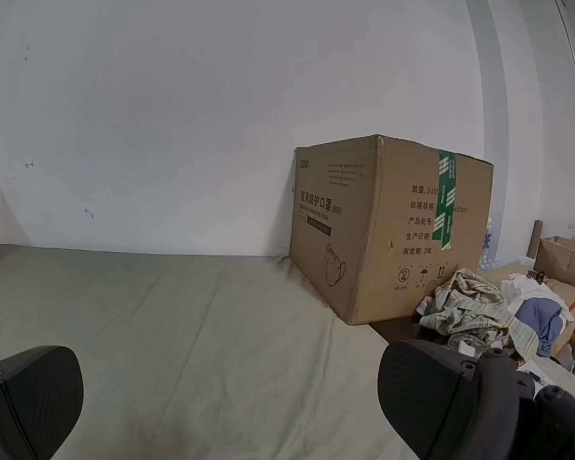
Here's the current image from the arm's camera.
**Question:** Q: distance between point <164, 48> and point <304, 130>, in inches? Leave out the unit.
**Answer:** 28.8

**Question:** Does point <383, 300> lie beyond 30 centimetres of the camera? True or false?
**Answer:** True.

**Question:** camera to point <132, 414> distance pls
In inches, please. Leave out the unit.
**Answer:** 12.4

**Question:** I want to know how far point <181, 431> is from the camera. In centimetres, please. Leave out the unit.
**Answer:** 31.5

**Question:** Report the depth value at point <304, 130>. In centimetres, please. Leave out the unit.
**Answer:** 116.9

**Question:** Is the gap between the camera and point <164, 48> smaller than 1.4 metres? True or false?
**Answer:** True.

